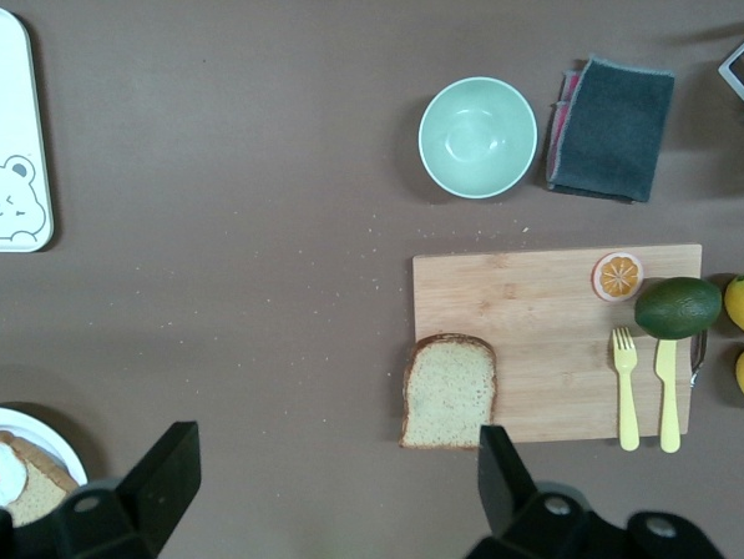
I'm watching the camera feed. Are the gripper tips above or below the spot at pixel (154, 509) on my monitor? Above.
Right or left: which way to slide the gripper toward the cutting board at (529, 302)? Right.
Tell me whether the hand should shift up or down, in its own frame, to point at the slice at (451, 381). Down.
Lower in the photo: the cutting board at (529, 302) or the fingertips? The fingertips.
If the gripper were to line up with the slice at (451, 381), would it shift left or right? Right.
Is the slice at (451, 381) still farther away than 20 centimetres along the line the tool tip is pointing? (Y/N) Y.
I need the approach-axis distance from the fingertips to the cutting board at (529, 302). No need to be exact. 39 centimetres.
